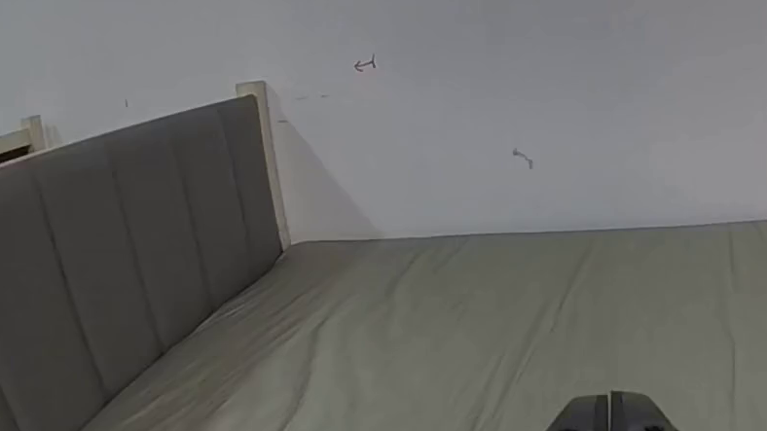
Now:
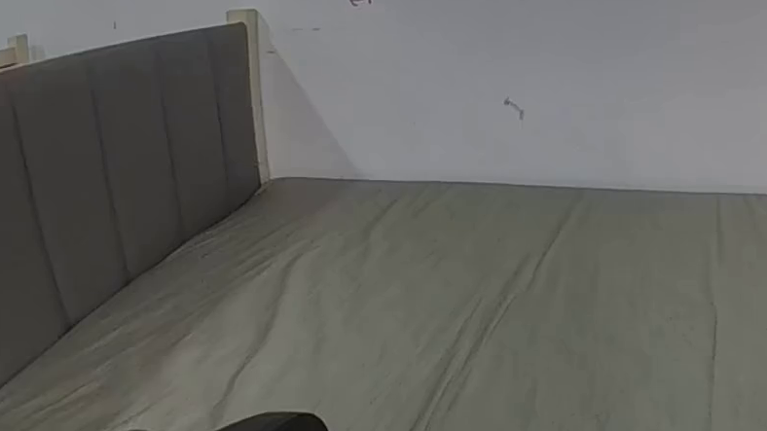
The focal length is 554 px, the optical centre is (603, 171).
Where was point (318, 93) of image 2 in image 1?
[332, 158]
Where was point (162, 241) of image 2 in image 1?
[191, 312]
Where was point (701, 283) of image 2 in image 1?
[717, 314]
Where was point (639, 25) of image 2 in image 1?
[637, 67]
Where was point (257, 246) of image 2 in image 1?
[285, 311]
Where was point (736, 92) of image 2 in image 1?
[737, 123]
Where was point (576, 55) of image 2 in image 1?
[578, 102]
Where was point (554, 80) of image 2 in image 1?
[559, 128]
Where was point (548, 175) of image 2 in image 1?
[562, 220]
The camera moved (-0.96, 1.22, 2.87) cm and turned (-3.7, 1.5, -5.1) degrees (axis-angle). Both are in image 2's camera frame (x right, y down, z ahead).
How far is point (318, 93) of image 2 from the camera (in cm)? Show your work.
In image 1: (332, 158)
Lens distortion: too large to triangulate
Depth ~ 109.3 cm
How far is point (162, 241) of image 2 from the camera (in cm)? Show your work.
In image 1: (191, 312)
Lens distortion: too large to triangulate
Depth ~ 72.5 cm
